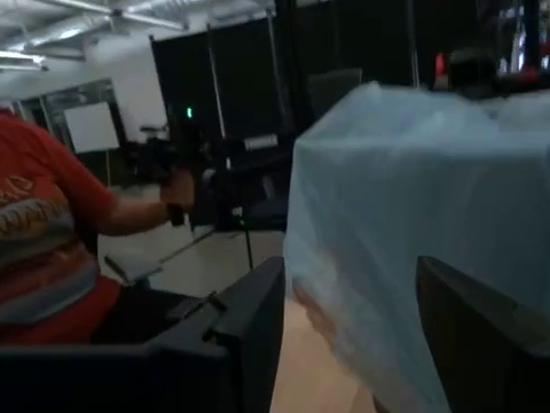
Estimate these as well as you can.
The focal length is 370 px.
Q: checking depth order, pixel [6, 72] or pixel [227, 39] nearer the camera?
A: pixel [227, 39]
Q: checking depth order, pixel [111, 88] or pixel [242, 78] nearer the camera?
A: pixel [242, 78]
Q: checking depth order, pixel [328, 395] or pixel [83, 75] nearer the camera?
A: pixel [328, 395]
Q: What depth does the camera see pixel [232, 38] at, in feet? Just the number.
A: 10.0
